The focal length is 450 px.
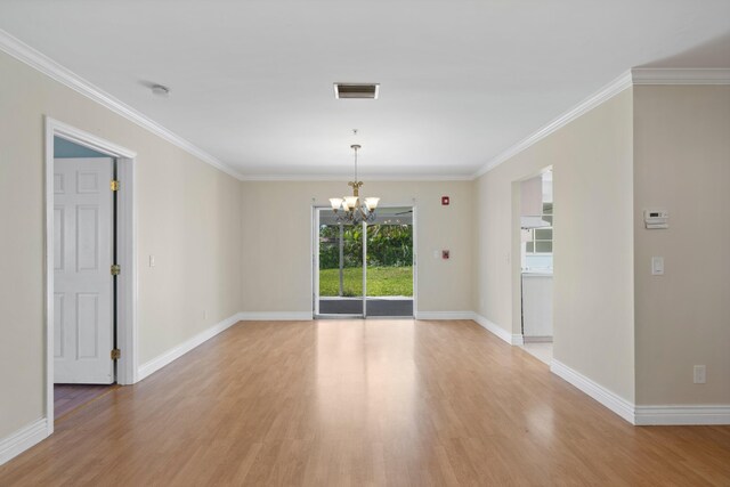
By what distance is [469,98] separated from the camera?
3928 millimetres

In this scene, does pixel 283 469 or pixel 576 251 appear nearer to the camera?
pixel 283 469

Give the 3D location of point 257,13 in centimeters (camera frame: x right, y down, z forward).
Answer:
(-59, -126, 248)

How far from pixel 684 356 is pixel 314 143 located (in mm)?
4228

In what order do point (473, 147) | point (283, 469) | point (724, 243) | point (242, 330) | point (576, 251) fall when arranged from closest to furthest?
point (283, 469)
point (724, 243)
point (576, 251)
point (473, 147)
point (242, 330)

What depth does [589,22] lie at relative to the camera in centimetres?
261

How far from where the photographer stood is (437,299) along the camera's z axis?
812cm

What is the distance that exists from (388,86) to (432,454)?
8.85ft

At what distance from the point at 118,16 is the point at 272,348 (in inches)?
168

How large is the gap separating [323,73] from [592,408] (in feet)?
11.1

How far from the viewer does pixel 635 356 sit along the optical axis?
3393 millimetres

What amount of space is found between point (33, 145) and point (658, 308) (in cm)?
461

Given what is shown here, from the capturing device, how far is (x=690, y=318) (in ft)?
11.1

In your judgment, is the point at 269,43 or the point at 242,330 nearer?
the point at 269,43

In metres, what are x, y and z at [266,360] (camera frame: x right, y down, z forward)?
(-1.14, 1.35, 5.23)

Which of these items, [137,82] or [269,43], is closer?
[269,43]

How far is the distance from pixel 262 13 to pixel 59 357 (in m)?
3.79

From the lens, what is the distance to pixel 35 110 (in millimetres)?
3105

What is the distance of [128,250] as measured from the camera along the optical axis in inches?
170

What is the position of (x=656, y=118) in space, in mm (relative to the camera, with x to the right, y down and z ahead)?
(2202, -948, 3426)

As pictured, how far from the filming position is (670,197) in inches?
134

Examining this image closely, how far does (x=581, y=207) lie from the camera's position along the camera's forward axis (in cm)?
422

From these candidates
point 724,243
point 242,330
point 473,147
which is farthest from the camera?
point 242,330
